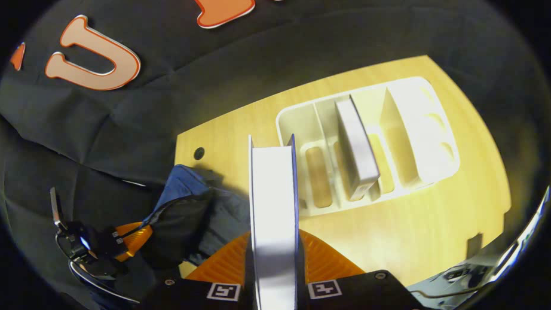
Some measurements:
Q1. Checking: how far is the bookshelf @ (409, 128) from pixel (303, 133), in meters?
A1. 0.261 m

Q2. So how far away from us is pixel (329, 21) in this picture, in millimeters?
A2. 325 mm

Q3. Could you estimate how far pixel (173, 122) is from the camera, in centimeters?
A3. 66.8 cm

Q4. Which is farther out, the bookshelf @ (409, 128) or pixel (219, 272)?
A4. the bookshelf @ (409, 128)

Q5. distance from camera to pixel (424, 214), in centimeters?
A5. 36.1 cm

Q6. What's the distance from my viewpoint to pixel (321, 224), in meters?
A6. 0.459 m

